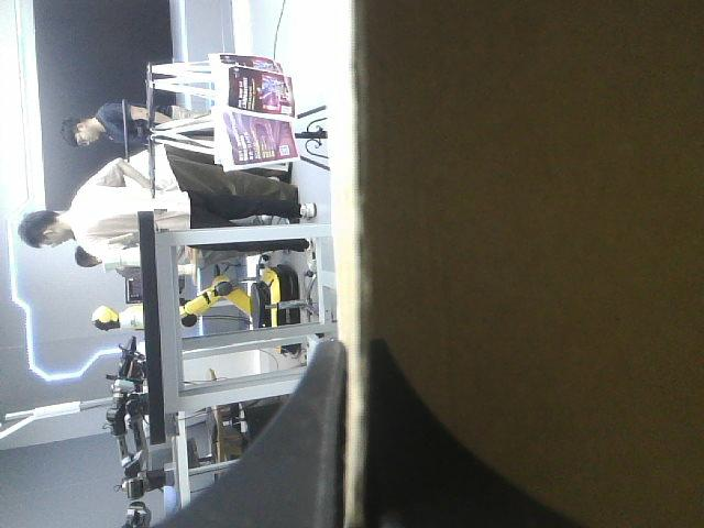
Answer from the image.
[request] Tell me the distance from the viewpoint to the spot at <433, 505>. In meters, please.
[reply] ~0.061 meters
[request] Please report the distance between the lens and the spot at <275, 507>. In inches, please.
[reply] ~2.4 inches
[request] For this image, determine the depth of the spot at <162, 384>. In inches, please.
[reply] ~50.2 inches
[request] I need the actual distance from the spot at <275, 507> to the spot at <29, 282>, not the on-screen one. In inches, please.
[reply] ~117.2 inches
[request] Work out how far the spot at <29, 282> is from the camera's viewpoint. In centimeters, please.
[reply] ~262.0 centimeters
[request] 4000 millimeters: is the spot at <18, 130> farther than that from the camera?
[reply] No
